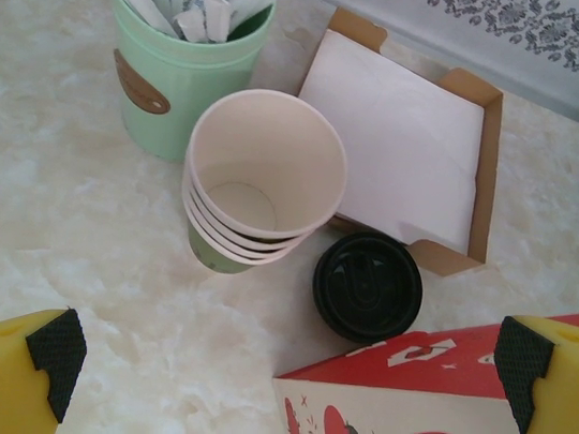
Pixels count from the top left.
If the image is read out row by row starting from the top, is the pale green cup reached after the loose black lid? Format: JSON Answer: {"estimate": "no"}
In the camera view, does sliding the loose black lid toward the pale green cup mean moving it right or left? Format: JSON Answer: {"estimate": "left"}
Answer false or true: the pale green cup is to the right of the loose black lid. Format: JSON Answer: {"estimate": "false"}
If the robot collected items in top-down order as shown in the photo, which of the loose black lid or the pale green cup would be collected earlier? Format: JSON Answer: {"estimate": "the pale green cup"}
